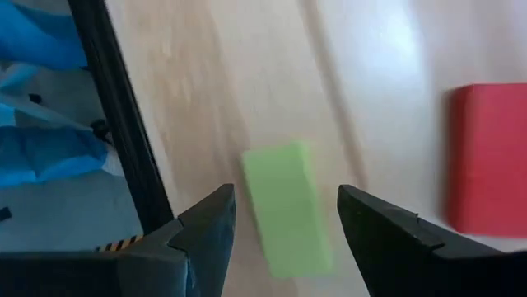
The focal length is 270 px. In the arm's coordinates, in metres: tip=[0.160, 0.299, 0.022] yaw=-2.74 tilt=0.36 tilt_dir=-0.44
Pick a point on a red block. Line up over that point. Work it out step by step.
Red block: pixel (486, 158)
Where the gripper would land: (297, 188)
Gap right in the picture ≈ 0.078 m
Gap up in the picture ≈ 0.015 m
Picture right, in the arm's axes = (cos(yaw), sin(yaw)) = (cos(-2.74), sin(-2.74)) = (-0.920, -0.391)
Picture up, in the arm's axes = (-sin(yaw), cos(yaw)) = (0.391, -0.920)
Move = gap right × picture right + gap up × picture up = 0.078 × (-0.920, -0.391) + 0.015 × (0.391, -0.920) = (-0.066, -0.044) m
New position = tip + move = (0.160, 0.299) + (-0.066, -0.044) = (0.094, 0.255) m
Length of the move = √((-0.066)² + (-0.044)²) = 0.079 m
Already lined up (within 0.02 m)? 0.079 ≥ 0.02, so no
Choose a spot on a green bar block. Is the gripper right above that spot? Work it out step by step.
Green bar block: pixel (286, 209)
Where the gripper would land: (297, 188)
Gap right in the picture ≈ -0.006 m
Gap up in the picture ≈ -0.011 m
Picture right, in the arm's axes = (cos(yaw), sin(yaw)) = (cos(-2.74), sin(-2.74)) = (-0.920, -0.391)
Picture up, in the arm's axes = (-sin(yaw), cos(yaw)) = (0.391, -0.920)
Move = gap right × picture right + gap up × picture up = -0.006 × (-0.920, -0.391) + (-0.011) × (0.391, -0.920) = (0.001, 0.012) m
New position = tip + move = (0.160, 0.299) + (0.001, 0.012) = (0.161, 0.311) m
Length of the move = √(0.001² + 0.012²) = 0.012 m
Lined up (within 0.02 m)? 0.012 < 0.02, so yes
